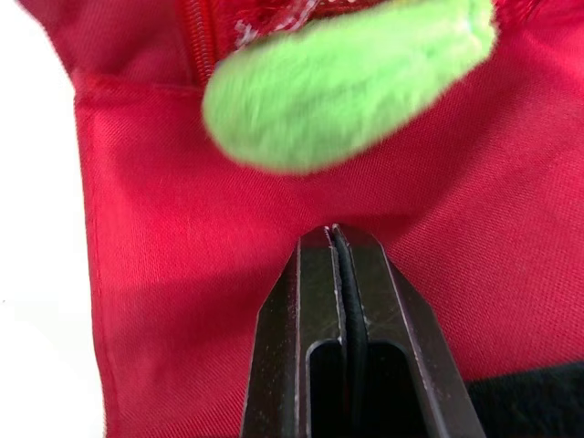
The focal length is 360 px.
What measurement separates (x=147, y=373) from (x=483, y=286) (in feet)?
0.27

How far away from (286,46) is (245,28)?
0.02 metres

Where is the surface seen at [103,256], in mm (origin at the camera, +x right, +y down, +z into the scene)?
(-53, 11, 97)

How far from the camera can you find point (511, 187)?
8.4cm

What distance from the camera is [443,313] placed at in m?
0.08

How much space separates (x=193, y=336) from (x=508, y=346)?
0.07 metres

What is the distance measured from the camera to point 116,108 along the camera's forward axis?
0.357 feet

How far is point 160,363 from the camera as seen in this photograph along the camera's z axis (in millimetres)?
88

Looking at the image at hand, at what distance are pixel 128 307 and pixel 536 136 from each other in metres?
0.11

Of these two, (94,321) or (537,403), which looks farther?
(94,321)

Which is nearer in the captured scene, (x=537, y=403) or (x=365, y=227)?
(x=537, y=403)

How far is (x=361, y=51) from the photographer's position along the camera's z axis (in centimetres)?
7.2

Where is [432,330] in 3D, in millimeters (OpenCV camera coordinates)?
(23, 19, 60)

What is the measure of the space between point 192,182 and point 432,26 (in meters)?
0.07

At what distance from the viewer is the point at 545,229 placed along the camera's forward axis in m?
0.08

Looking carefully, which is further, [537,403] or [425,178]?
[425,178]

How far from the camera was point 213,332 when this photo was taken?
0.09 meters

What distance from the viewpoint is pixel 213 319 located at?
0.09 meters

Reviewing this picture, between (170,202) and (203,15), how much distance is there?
0.05 meters

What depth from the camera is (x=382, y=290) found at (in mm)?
65

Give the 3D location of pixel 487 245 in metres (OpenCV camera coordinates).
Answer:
(0.044, 0.006, 0.080)
